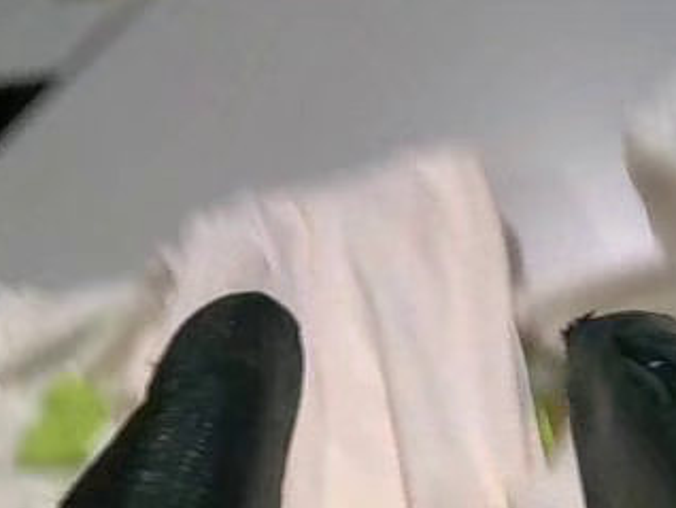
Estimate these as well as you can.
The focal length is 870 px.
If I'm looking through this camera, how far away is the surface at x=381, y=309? 333 millimeters.
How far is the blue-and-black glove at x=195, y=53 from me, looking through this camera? No blue-and-black glove in view.
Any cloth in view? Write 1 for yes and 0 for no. 1
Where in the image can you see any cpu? No cpu in view.
